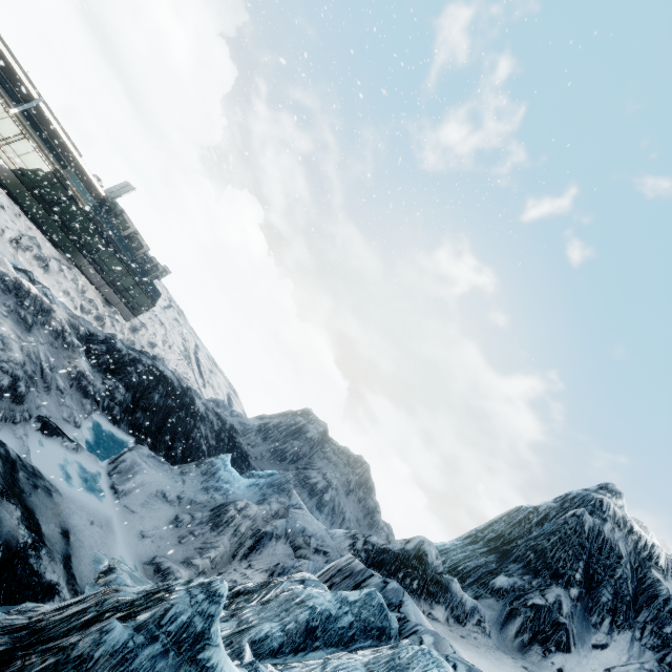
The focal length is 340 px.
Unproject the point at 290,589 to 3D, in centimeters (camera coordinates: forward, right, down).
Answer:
(599, -81, 452)

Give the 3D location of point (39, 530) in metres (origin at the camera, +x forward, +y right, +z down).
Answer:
(6.42, -5.67, 3.72)

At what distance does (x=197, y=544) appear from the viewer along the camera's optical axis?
1102 centimetres

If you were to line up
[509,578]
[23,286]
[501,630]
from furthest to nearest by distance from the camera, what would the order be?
1. [509,578]
2. [501,630]
3. [23,286]

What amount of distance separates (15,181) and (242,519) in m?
23.6

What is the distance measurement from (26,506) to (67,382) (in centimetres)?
706

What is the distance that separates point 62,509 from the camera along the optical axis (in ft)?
26.0

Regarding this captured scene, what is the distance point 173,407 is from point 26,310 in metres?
10.0

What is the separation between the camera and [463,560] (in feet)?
57.6

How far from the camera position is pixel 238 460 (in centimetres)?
2575

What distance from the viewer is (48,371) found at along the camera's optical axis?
10.9 metres

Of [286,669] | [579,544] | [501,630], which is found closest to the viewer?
[286,669]

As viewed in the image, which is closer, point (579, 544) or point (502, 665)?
point (502, 665)

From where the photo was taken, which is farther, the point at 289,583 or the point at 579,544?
the point at 579,544

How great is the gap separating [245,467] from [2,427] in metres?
19.6

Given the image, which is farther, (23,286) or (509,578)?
(509,578)

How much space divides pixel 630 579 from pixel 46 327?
27.6 metres

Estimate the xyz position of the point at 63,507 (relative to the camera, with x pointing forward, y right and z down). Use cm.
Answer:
(802, -651, 410)

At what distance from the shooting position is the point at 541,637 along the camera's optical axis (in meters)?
13.5

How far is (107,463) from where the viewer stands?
1181 centimetres

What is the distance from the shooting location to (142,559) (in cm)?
979

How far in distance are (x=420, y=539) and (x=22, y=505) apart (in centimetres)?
1336

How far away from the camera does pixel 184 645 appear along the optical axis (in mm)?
3189
